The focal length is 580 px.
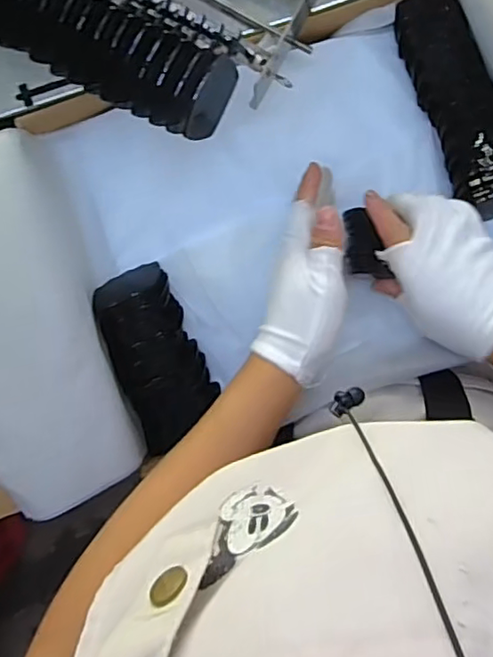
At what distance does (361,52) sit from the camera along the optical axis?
0.459 meters

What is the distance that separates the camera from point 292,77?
46.0 centimetres

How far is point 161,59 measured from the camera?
1.103ft

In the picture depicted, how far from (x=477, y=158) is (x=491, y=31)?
106mm

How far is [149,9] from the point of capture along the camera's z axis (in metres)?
0.338

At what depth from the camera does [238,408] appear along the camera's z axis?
0.390m

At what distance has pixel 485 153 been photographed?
17.13 inches

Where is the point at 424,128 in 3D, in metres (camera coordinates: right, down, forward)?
(0.155, -0.177, 0.463)

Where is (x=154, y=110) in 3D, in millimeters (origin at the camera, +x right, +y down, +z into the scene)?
(-57, -140, 352)

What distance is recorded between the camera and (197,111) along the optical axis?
34.8cm

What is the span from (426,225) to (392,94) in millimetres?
141

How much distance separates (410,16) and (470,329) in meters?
0.262

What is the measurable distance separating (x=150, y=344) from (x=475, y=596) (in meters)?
0.313

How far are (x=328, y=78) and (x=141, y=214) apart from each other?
0.198 meters

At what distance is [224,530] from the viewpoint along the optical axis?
0.295 metres

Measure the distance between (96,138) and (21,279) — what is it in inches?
5.01

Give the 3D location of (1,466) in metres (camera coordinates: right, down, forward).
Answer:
(-0.168, 0.087, 0.458)

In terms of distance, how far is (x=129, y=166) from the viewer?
477 millimetres
